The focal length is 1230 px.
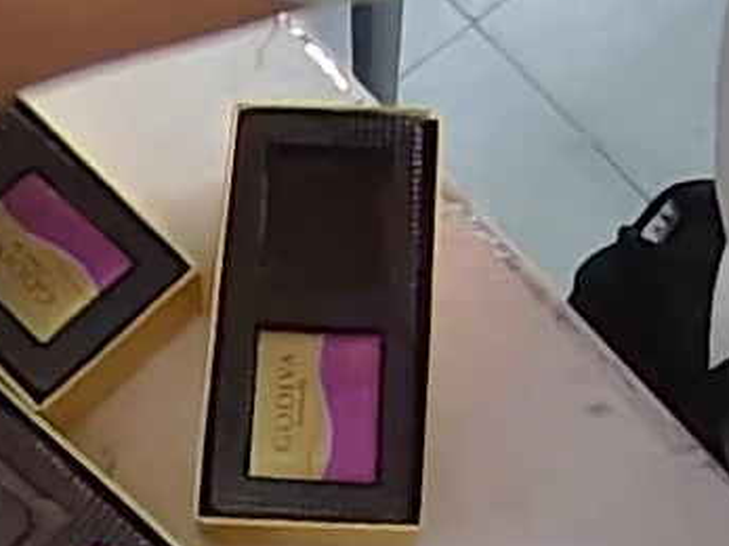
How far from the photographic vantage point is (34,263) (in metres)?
0.312

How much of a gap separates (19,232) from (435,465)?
4.98 inches

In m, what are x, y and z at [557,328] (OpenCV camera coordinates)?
(0.054, 0.016, 0.350)

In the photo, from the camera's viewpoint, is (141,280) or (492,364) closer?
(141,280)

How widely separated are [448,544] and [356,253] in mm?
82

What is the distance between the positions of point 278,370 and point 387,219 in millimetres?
50

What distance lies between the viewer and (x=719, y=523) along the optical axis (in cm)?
33.2

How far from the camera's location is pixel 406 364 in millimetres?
311

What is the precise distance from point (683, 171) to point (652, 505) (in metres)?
0.526

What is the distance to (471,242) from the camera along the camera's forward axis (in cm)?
35.7

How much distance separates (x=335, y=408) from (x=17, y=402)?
79mm

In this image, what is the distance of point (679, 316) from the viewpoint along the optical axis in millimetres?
516

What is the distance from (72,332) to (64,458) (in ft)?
0.107

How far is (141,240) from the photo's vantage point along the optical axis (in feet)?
1.040

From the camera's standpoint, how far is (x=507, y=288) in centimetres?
35.3

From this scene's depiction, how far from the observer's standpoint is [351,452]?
30.1 cm

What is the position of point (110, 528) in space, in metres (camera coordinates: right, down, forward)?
(-0.061, 0.061, 0.287)

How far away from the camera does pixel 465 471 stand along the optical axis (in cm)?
33.4

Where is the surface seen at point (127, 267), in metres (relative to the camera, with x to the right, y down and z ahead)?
(-0.061, -0.001, 0.314)
